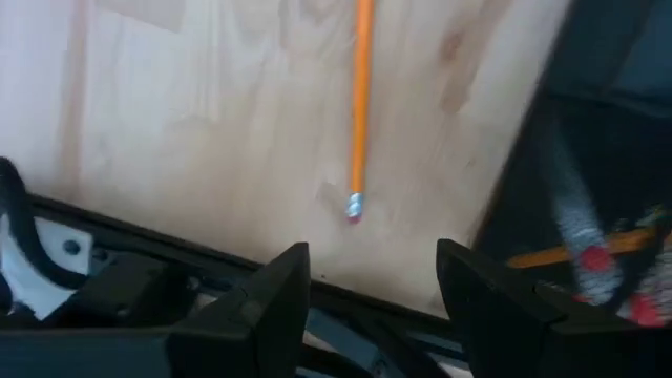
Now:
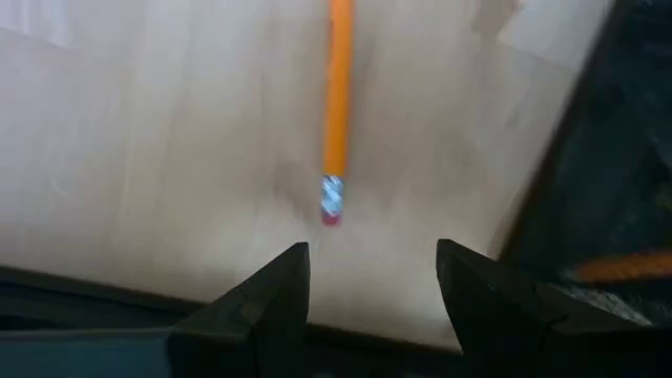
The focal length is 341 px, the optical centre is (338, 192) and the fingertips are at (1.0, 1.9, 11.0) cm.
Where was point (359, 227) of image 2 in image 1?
[373, 226]
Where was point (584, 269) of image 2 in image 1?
[514, 261]
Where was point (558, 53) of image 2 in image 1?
[498, 125]
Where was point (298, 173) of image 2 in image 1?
[334, 191]
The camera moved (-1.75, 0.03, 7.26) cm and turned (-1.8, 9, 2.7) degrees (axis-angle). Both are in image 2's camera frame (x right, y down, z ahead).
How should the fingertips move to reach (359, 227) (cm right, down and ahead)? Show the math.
Match in image 1: (373, 226)
Lens distortion: small
Corrected for the turn = (373, 226) rotated by (1.8, -9, -2.7) degrees = (321, 215)
Disparity in x = 321 - 359 = -38 px
Pixels from centre = 321 - 338 = -17 px
Depth = (focal length * move right - pixels from centre * move ahead) / disparity = (341 * (-1.75) - (-17) * 7.26) / (-38) = (-596.75 - (-123.42)) / (-38) = -473.33 / (-38) = 12.5 cm
Right of the camera = (x - centre x) * depth / focal length = (359 - 338) * 12.5 / 341 = 0.8 cm
Down from the camera = (y - centre y) * depth / focal length = (227 - 192) * 12.5 / 341 = 1.3 cm
From the fingertips = (right, down, depth) - fingertips = (0.8, 1.3, 12.5) - (1.0, 1.9, 11.0) = (-0.2, -0.6, 1.5) cm
Would the fingertips close on that exact spot? no
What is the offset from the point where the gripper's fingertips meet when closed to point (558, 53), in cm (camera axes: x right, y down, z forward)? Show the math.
Match in image 1: (498, 125)
Lens distortion: small
Corrected for the turn = (498, 125) rotated by (1.8, -9, -2.7) degrees = (434, 112)
Disparity in x = 434 - 558 = -124 px
Pixels from centre = 434 - 338 = 96 px
Depth = (focal length * move right - pixels from centre * move ahead) / disparity = (341 * (-1.75) - 96 * 7.26) / (-124) = (-596.75 - 696.96) / (-124) = -1293.71 / (-124) = 10.4 cm
Right of the camera = (x - centre x) * depth / focal length = (558 - 338) * 10.4 / 341 = 6.7 cm
Down from the camera = (y - centre y) * depth / focal length = (53 - 192) * 10.4 / 341 = -4.2 cm
From the fingertips = (right, down, depth) - fingertips = (6.7, -4.2, 10.4) - (1.0, 1.9, 11.0) = (5.7, -6.1, -0.6) cm
Would the fingertips close on that exact spot? no
